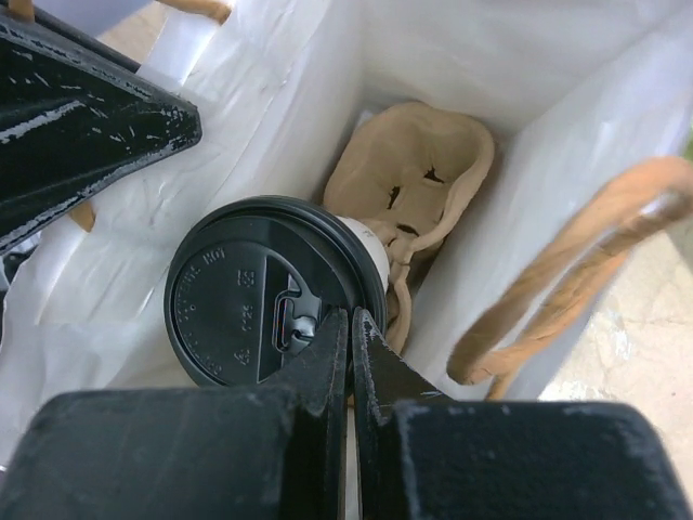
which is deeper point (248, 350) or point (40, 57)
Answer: Point (248, 350).
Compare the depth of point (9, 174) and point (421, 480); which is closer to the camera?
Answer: Point (421, 480).
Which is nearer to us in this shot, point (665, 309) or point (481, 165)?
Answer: Point (481, 165).
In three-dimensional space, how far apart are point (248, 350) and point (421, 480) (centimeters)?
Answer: 13.7 centimeters.
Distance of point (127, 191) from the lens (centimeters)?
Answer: 13.4 centimeters.
